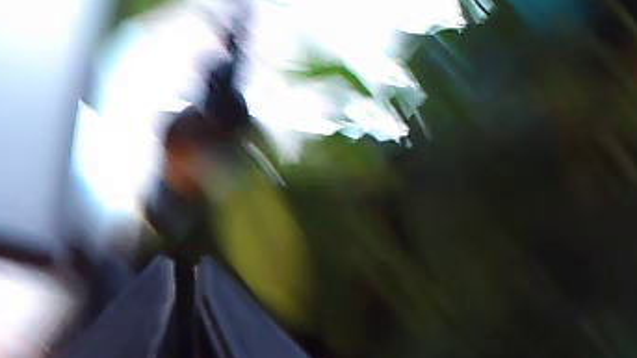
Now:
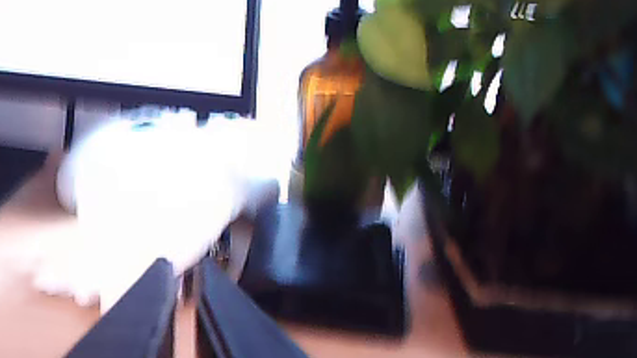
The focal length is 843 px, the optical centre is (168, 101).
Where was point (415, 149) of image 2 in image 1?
hidden
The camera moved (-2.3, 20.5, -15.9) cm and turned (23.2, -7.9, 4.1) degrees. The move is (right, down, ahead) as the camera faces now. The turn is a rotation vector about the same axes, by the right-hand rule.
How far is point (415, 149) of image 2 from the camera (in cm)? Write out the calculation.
Same point in image 1: hidden, so can't triangulate
Depth ≈ 44.1 cm
